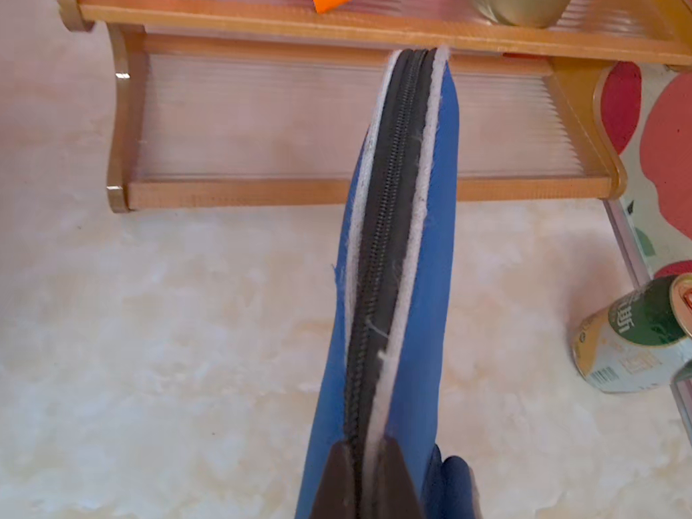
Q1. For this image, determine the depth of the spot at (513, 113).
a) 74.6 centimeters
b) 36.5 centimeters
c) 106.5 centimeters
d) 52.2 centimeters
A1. d

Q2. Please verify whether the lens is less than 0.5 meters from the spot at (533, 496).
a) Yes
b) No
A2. a

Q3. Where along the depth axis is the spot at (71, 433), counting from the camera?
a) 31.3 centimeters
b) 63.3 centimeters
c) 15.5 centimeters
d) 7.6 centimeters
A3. a

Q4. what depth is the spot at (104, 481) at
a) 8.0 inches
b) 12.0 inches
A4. b

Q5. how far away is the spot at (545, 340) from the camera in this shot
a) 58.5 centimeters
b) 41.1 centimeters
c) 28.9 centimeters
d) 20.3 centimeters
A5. b

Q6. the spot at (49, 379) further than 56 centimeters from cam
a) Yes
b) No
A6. b

